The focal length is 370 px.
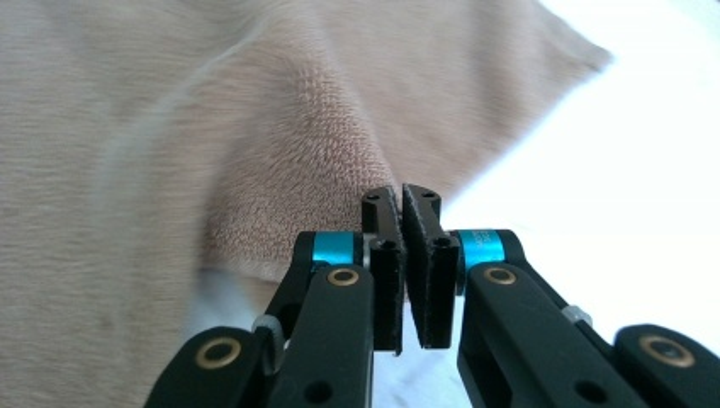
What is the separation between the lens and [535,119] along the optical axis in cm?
19.2

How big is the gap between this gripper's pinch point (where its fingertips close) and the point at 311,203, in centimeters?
3.7

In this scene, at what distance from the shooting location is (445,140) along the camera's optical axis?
0.591ft

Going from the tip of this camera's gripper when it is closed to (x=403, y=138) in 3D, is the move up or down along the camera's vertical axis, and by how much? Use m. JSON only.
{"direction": "up", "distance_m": 0.040}

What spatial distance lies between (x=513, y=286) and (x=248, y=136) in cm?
11.6

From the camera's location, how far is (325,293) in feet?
0.222

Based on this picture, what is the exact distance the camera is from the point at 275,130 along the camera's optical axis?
0.146 m

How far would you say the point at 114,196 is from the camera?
0.146 m

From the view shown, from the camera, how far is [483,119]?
188mm

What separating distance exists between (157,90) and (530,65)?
0.638 ft

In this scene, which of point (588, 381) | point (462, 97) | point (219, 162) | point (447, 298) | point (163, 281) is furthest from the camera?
point (462, 97)

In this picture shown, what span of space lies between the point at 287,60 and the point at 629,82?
19.4cm

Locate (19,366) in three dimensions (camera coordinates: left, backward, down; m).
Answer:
(0.113, -0.123, 0.054)

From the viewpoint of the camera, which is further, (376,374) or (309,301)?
(376,374)

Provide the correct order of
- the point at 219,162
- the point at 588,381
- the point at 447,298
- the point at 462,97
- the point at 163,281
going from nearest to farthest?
1. the point at 588,381
2. the point at 447,298
3. the point at 163,281
4. the point at 219,162
5. the point at 462,97

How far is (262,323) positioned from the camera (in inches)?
2.65

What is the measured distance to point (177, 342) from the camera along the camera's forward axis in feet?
0.378

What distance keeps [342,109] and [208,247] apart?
7.3 cm

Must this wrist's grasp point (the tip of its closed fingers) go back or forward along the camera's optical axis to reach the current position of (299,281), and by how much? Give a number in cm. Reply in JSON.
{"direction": "back", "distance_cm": 3.3}

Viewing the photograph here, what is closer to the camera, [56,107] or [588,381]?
[588,381]

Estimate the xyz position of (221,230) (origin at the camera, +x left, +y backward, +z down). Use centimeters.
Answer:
(5.1, -13.7, 0.9)

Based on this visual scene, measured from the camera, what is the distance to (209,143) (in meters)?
0.146

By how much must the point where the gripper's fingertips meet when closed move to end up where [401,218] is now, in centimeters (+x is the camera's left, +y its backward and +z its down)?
(-0.5, -0.9, -0.4)

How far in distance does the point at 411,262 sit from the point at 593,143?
0.491 feet

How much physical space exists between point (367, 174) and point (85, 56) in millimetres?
149

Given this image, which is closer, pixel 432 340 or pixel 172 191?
pixel 432 340

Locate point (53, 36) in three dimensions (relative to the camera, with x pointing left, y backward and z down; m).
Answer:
(0.145, -0.175, -0.080)
